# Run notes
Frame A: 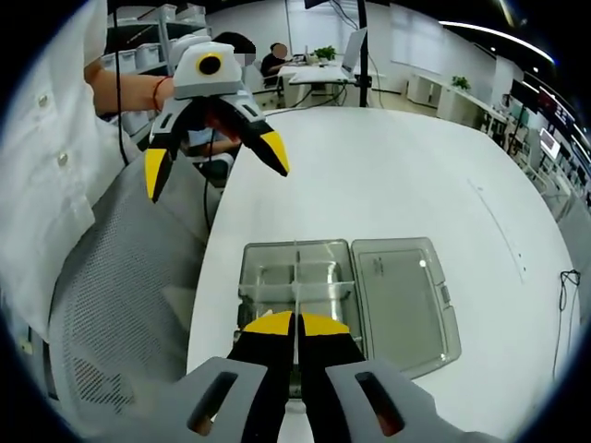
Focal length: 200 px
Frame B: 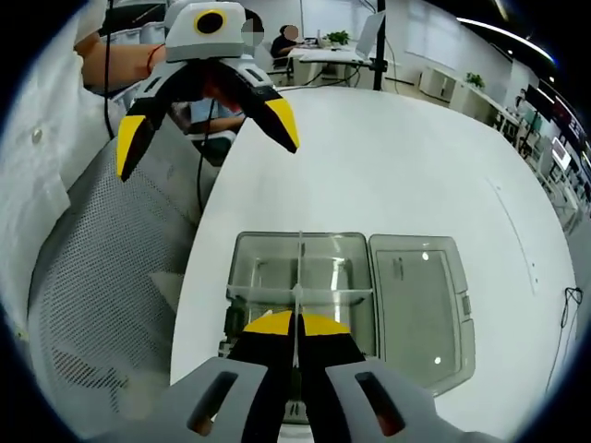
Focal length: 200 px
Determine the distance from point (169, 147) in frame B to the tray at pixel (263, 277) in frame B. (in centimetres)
22.1 cm
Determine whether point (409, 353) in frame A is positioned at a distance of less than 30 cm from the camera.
yes
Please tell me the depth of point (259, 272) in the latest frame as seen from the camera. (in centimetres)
19.8 cm
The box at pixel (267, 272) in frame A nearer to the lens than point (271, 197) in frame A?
yes
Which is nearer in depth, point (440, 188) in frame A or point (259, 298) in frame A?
point (259, 298) in frame A
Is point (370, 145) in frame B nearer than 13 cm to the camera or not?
no
